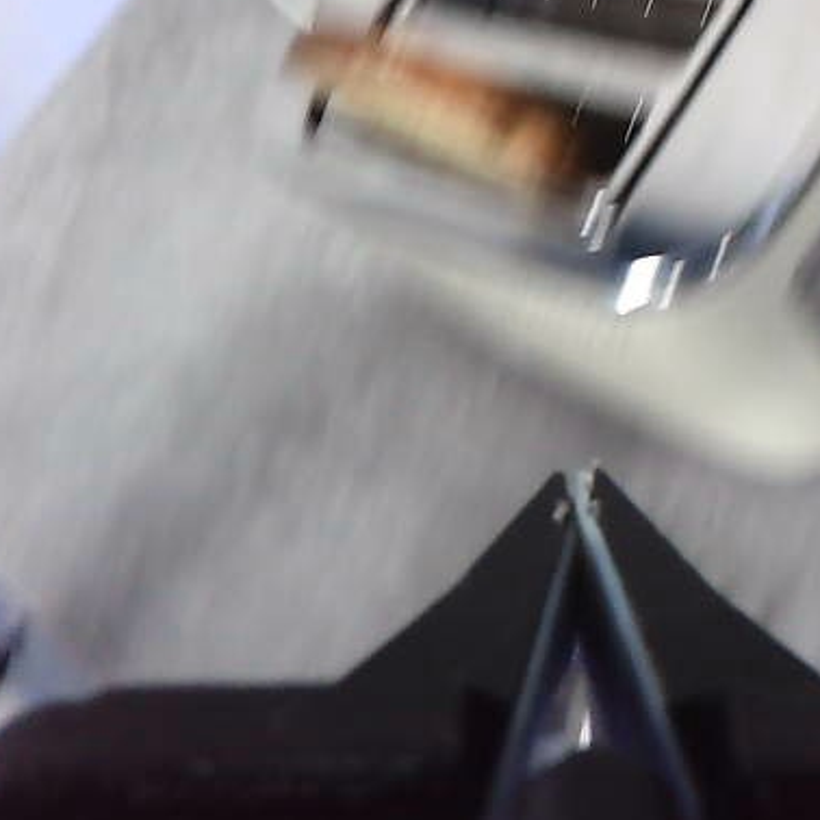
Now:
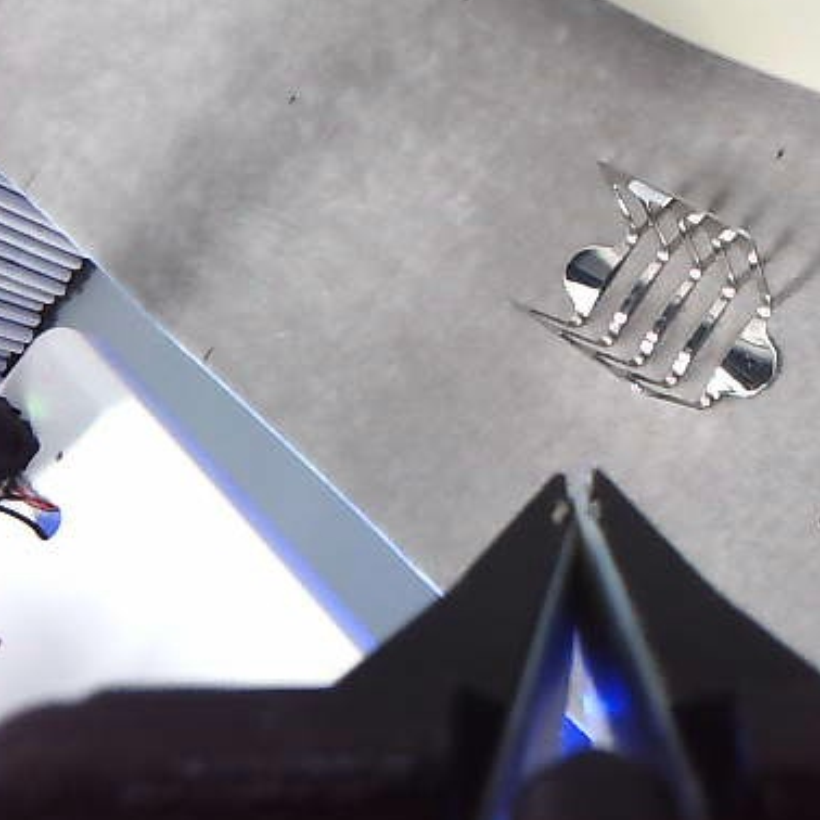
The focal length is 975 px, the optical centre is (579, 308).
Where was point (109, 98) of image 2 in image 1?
[60, 453]
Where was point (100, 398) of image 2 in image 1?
hidden
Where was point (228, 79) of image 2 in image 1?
[175, 433]
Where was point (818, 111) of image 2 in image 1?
[753, 471]
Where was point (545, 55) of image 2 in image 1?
[481, 408]
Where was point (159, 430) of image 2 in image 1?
hidden
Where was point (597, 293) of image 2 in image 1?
hidden
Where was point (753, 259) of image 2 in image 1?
hidden
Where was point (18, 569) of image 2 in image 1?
out of view
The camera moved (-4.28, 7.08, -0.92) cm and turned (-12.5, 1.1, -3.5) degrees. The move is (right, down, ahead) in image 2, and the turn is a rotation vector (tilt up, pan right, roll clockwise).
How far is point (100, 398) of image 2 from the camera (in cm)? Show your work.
In image 1: hidden, so can't triangulate
Depth by eye ≈ 57.1 cm
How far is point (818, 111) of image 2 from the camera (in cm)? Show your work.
In image 1: (753, 471)
Lens distortion: small
Without the rotation = (753, 471) rotated by (12.5, -1.1, 3.5) degrees = (728, 266)
Shift in y = 266 − 111 = 155 px
Pixels from centre = 266 − 308 = -42 px
Depth = (focal length × move down − pixels from centre × move ahead) / shift = (975 × 7.08 − (-42) × (-0.92)) / 155 = (6903 − 38.64) / 155 = 6864.36 / 155 = 44.3 cm
